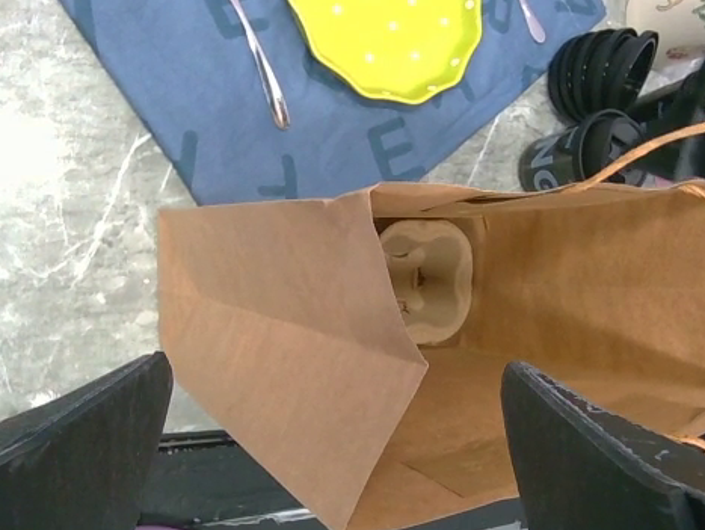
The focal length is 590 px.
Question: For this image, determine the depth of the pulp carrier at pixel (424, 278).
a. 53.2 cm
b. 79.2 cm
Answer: a

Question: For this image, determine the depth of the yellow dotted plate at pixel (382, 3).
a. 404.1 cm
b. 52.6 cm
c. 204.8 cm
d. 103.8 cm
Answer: b

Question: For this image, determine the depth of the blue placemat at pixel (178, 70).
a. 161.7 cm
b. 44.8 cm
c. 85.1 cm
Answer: b

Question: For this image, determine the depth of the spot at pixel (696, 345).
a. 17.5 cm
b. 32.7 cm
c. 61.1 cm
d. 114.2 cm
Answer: b

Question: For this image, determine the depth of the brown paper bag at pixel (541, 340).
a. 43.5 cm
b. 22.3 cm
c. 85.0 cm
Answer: a

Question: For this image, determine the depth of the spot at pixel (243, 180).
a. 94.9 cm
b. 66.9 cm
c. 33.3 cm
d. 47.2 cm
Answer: d

